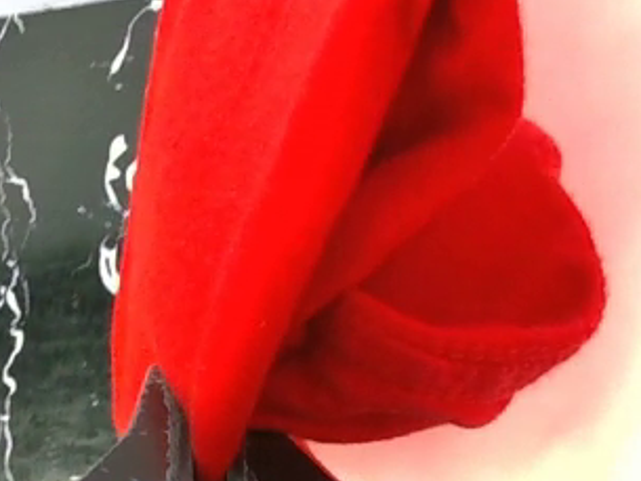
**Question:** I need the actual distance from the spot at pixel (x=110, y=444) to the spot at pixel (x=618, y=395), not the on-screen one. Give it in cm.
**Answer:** 22.2 cm.

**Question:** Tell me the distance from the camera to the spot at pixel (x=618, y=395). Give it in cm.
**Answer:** 31.2 cm.

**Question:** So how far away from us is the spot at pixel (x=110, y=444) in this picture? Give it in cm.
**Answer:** 37.9 cm.

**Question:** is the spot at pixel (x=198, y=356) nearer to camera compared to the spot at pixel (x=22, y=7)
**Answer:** Yes.

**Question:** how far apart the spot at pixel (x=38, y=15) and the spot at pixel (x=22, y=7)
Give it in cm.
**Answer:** 0.9 cm.

